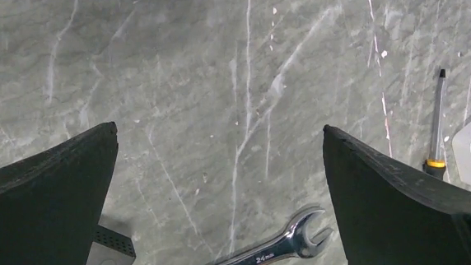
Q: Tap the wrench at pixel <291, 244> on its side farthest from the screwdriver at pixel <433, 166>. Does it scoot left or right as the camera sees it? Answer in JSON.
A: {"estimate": "right"}
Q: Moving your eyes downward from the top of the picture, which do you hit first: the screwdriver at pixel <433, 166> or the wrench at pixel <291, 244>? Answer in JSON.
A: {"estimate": "the screwdriver"}
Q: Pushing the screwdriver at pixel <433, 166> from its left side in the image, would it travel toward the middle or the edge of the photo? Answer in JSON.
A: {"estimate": "the edge"}
